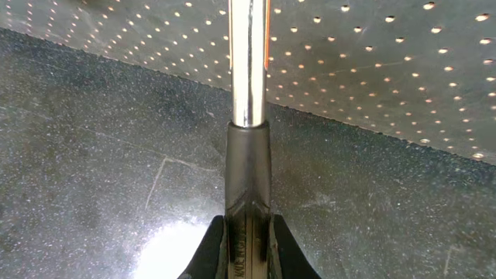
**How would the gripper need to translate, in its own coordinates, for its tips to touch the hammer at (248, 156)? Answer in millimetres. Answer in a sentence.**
Move the gripper 0 millimetres right, 34 millimetres up and 8 millimetres back.

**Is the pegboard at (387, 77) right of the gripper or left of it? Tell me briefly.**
Should be right.

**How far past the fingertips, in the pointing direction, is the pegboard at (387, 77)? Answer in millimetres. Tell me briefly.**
115 millimetres or so.

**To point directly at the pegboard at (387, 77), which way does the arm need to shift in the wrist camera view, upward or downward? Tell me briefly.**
Up, in the camera frame.

